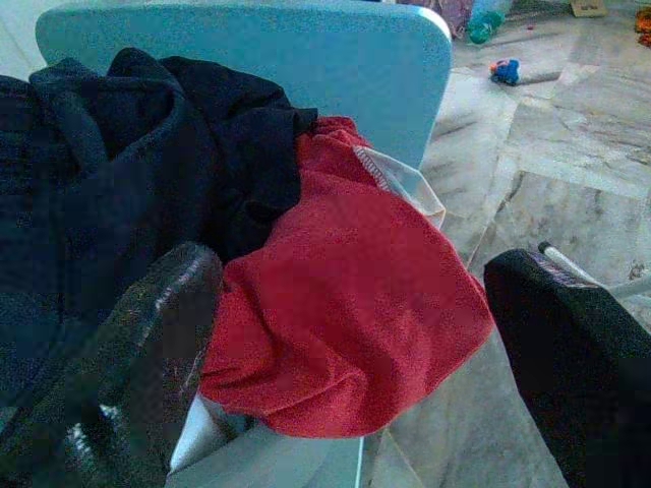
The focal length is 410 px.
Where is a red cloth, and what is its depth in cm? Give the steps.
Location: (344, 319)
Edges: (204, 394), (422, 218)
Size in the image = √((422 - 204)² + (394 - 218)²) = 280 px
Actual size ≈ 11.6 cm
Depth = focal length × actual size / size in the image = 410 × 11.6 / 280 = 17.0 cm
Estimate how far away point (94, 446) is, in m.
0.054
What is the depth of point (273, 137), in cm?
24.7
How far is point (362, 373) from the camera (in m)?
0.161
